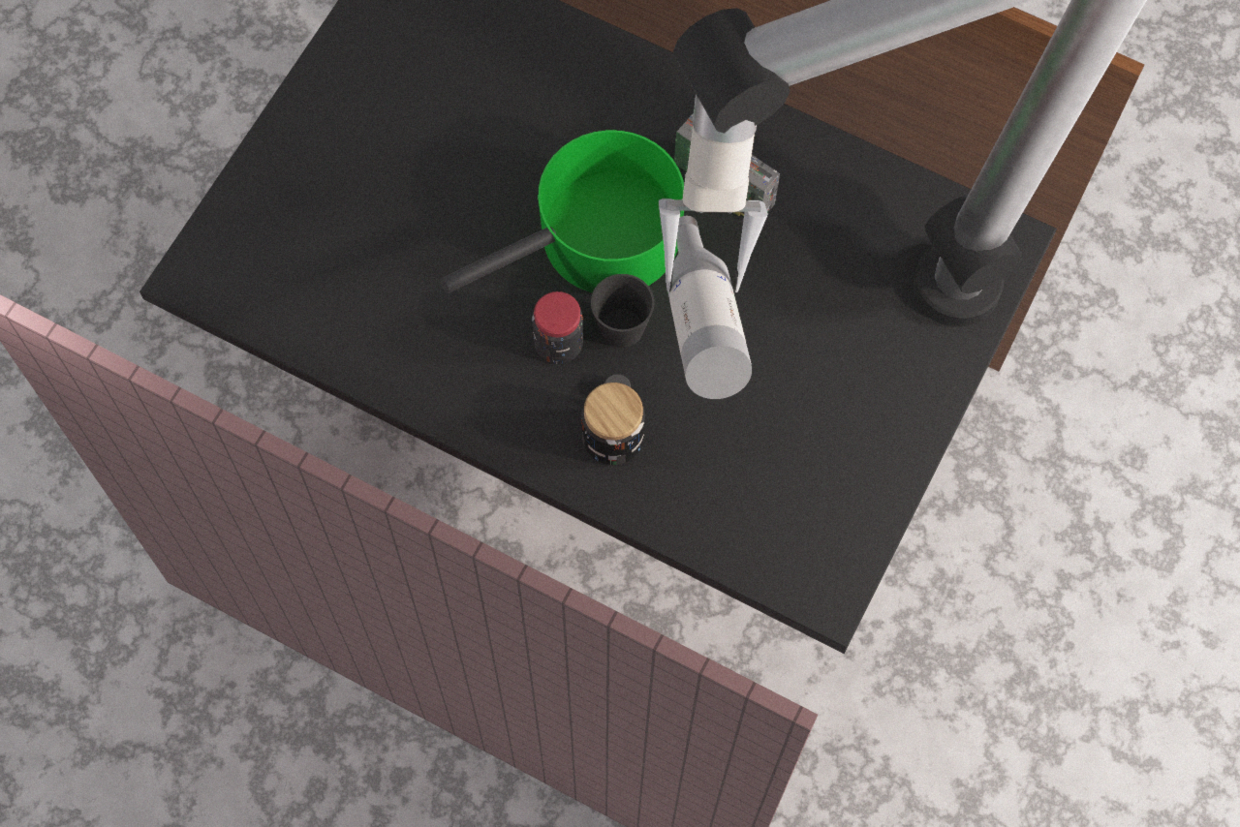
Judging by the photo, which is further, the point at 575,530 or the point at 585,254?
the point at 575,530

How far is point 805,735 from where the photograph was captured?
7.355 feet

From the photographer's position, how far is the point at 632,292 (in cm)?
275.6

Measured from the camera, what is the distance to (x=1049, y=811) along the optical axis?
3.351m

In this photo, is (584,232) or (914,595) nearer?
(584,232)

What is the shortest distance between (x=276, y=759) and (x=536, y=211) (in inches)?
43.63

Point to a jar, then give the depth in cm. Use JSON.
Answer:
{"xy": [613, 423], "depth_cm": 262.4}

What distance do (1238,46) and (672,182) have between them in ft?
5.322

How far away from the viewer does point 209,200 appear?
285.5 cm

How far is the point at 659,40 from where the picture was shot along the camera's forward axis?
3223mm

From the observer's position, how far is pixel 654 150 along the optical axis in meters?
2.777

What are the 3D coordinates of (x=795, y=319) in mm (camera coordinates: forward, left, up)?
(2795, -244, 131)

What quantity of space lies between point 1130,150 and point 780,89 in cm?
181.2

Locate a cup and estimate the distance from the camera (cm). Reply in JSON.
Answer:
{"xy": [622, 309], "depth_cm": 279.4}

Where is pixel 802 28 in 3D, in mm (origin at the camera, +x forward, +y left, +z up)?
(2153, -195, 412)

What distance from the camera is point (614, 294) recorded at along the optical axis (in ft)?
9.060

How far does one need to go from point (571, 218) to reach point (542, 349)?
0.222 m

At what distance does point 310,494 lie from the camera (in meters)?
2.408

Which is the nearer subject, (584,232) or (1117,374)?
(584,232)
